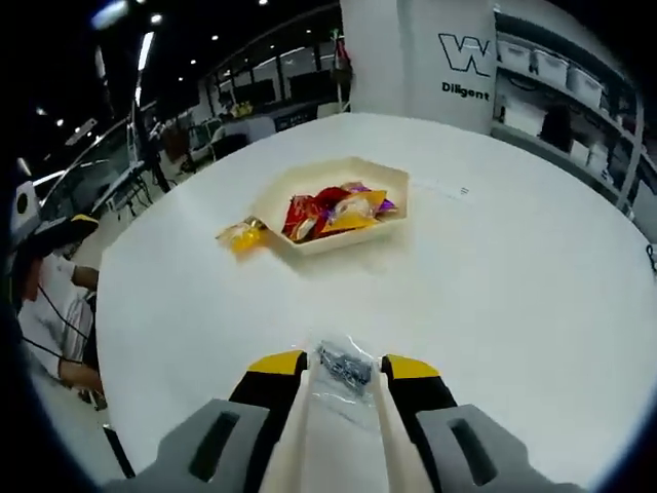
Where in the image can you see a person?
(46,298)

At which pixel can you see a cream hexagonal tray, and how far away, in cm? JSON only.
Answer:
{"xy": [396, 183], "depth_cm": 29.1}

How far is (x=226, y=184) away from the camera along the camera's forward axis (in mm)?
427

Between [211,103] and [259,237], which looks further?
[211,103]

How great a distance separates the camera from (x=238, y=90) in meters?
1.909

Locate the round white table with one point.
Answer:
[534,288]

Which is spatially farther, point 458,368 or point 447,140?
point 447,140

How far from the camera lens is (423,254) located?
0.723ft

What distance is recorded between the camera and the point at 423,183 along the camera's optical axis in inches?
13.02

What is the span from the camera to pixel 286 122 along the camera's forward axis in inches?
74.77

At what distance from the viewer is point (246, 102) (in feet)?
6.404

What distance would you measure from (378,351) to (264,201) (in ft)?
0.799

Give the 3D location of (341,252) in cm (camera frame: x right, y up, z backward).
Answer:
(0.0, 0.5, -23.6)

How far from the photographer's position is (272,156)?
509 millimetres

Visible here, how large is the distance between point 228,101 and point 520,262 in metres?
3.489

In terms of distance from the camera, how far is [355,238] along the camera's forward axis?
0.215m

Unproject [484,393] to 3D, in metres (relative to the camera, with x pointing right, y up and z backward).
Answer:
(0.109, -0.104, -0.114)

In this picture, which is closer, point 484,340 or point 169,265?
point 484,340

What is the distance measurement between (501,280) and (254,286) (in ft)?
0.859

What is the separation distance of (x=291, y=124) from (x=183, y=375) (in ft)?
7.801
